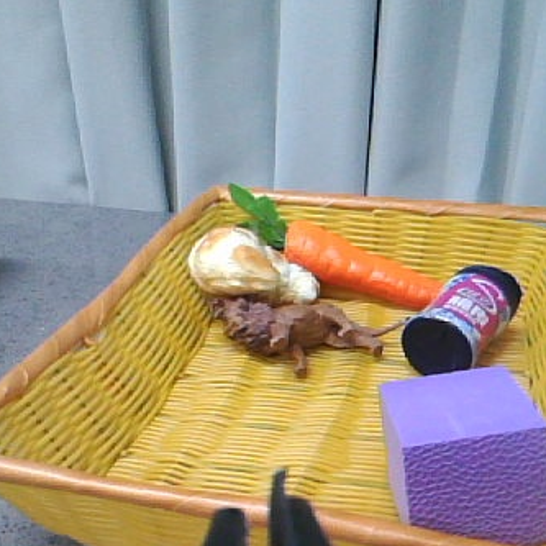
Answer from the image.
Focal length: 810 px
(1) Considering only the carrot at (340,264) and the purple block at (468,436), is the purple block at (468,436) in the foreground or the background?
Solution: the foreground
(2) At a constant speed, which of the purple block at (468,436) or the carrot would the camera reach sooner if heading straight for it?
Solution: the purple block
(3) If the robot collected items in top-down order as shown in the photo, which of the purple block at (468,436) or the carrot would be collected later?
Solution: the purple block
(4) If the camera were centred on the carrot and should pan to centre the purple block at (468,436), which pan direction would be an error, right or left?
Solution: left
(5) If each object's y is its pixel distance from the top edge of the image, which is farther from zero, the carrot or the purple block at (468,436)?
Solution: the purple block
